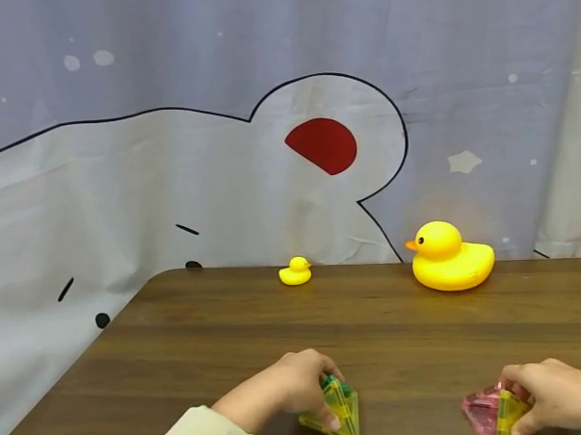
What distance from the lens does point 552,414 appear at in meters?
0.369

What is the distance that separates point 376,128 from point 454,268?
0.250 m

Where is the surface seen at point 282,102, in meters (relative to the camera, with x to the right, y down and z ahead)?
(-0.010, -0.179, 0.687)

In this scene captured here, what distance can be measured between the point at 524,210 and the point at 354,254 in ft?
0.919

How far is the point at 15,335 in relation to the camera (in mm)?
646

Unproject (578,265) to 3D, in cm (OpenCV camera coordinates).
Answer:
(43.9, 8.0, 67.4)

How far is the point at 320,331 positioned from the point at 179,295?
27.0 cm

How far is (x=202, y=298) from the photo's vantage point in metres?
0.770

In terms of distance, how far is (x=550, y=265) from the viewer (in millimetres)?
689

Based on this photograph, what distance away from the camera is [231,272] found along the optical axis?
0.865 metres

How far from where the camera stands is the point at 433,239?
666 mm

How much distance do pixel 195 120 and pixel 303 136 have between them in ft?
0.530

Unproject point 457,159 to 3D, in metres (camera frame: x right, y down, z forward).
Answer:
(0.242, -0.094, 0.670)

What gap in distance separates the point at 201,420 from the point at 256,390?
0.049 metres

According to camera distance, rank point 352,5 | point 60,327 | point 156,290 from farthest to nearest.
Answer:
point 156,290, point 60,327, point 352,5

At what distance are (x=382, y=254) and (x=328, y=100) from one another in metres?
0.290

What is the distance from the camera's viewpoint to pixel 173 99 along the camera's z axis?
0.706 meters

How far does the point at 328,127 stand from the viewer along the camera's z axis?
0.700 m

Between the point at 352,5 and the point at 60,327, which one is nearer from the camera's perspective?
the point at 352,5

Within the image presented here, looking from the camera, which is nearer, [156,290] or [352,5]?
[352,5]

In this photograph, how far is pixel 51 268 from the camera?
71.7 centimetres

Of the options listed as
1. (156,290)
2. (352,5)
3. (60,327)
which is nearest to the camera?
(352,5)
